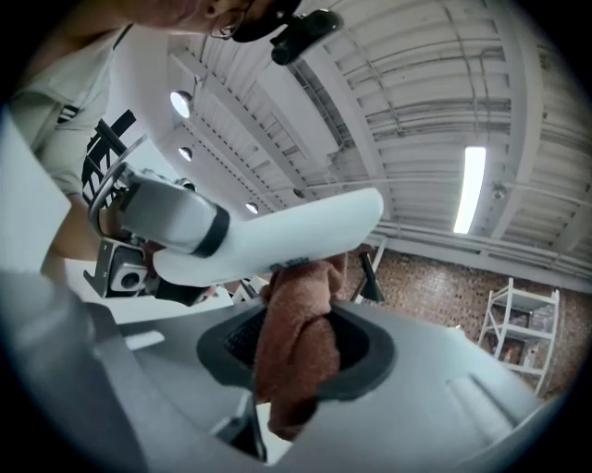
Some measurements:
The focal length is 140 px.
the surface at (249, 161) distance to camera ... 3.9 metres.
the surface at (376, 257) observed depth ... 2.4 metres.
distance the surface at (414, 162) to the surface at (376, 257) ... 1.8 metres.
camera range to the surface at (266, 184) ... 4.7 metres.
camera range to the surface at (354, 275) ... 2.7 metres.
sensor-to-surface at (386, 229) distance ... 2.4 metres.
